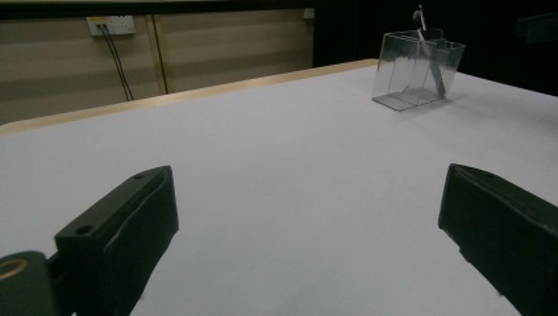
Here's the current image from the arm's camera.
Where along the depth axis is the spot at column 386, row 115, counting from the camera? Answer in a sentence. -> It's 414 mm away.
how far is the spot at column 386, row 115 from the spot at column 42, row 86 in real life
Tell me briefly. -> About 1375 mm, straight-line.
What distance separates the spot at column 42, row 86 from the camera? Answer in a sentence. -> The camera is 1165 mm from the spot at column 42, row 86.
Looking at this photo, what's the depth of the spot at column 123, row 36? Answer in a sentence. -> The depth is 1268 mm.
what is distance of the spot at column 207, row 233 to the camera
Tell me briefly. -> About 222 mm from the camera.
Can you tell how far the spot at column 90, row 99 is from the camera? Answer in a sentence. -> It's about 1287 mm away.
